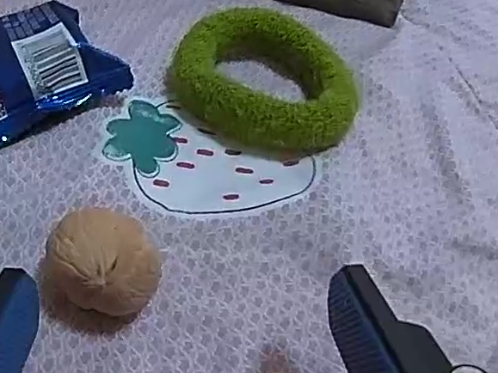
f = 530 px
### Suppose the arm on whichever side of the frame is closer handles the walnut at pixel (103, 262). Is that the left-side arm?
yes

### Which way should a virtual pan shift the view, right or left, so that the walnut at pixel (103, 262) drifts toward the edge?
right

